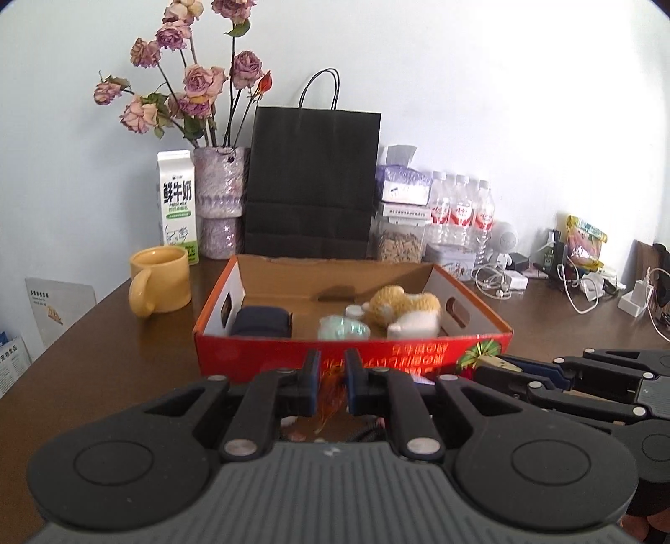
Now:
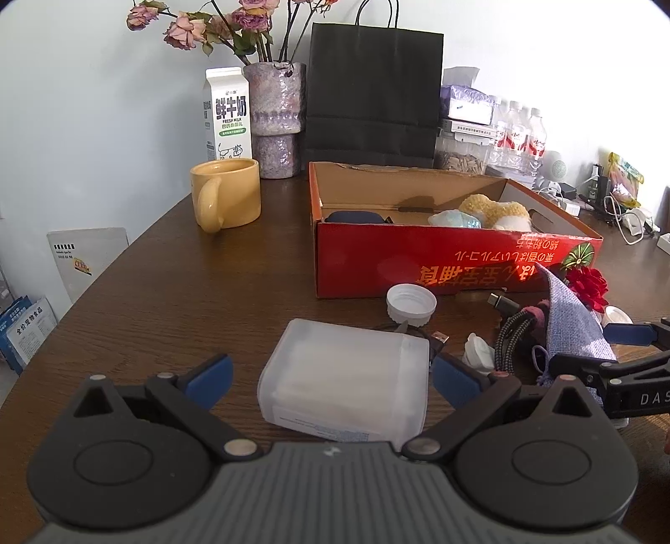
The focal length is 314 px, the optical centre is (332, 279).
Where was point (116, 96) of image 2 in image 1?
[89, 160]
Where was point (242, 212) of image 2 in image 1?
[172, 299]
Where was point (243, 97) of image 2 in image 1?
[188, 182]
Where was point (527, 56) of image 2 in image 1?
[477, 125]
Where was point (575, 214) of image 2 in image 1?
[520, 288]
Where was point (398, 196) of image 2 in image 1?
[318, 286]
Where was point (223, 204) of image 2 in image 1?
[153, 293]
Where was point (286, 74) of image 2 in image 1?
[228, 159]
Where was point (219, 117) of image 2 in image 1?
[166, 201]
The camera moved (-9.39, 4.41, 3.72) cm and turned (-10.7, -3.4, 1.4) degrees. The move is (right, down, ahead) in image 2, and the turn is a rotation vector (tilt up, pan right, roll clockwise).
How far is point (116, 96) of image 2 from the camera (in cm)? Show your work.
Match in image 1: (89, 160)
Lens distortion: too large to triangulate
Estimated depth ≈ 56.6 cm
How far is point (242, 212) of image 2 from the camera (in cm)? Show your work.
Match in image 1: (172, 299)
Lens distortion: too large to triangulate
Estimated depth ≈ 39.0 cm
